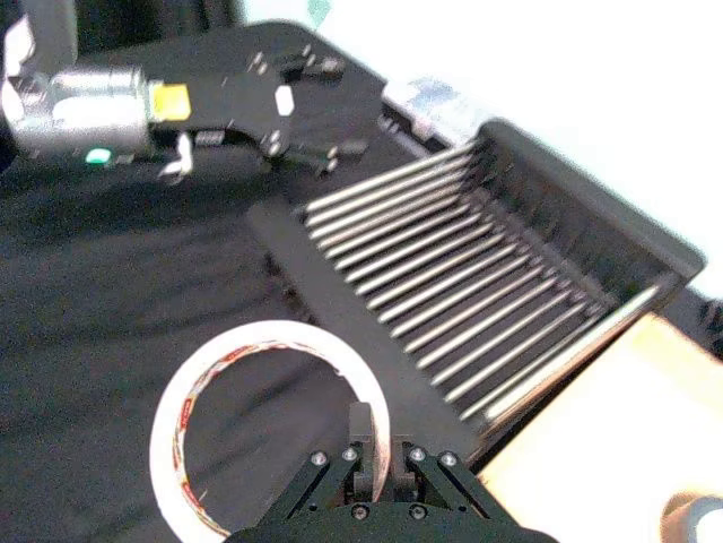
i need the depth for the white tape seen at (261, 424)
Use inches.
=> 12.1 inches.
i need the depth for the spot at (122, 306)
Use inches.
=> 14.3 inches.
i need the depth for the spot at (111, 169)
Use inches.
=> 18.7 inches.
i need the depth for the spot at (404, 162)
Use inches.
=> 20.3 inches.
